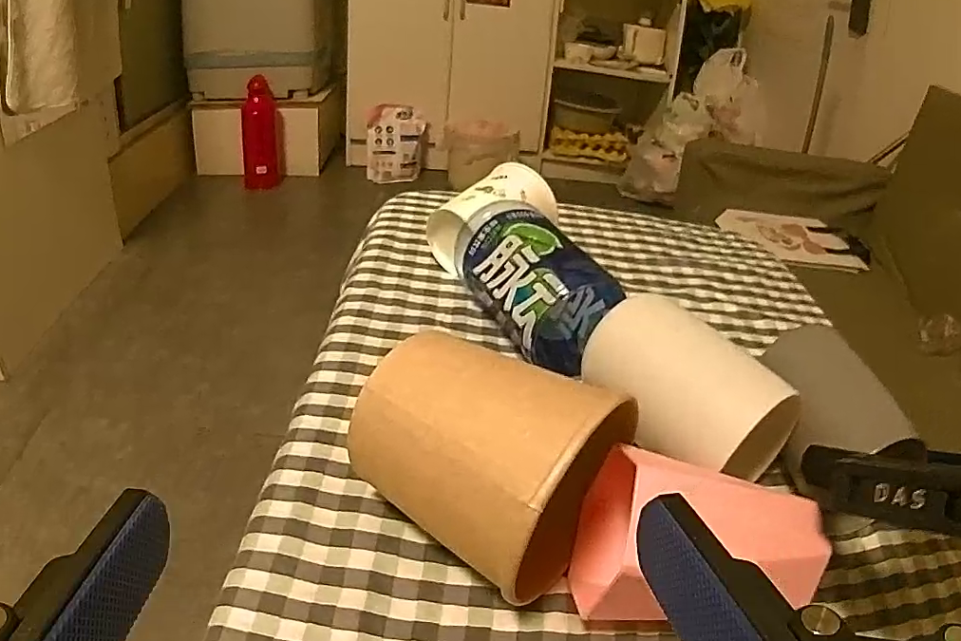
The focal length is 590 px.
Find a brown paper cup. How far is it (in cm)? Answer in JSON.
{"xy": [478, 443], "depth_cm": 18.8}
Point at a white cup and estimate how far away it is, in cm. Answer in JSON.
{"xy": [515, 180], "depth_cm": 41.8}
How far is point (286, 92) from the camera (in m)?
1.859
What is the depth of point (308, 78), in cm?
183.1
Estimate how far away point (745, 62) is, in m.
1.799
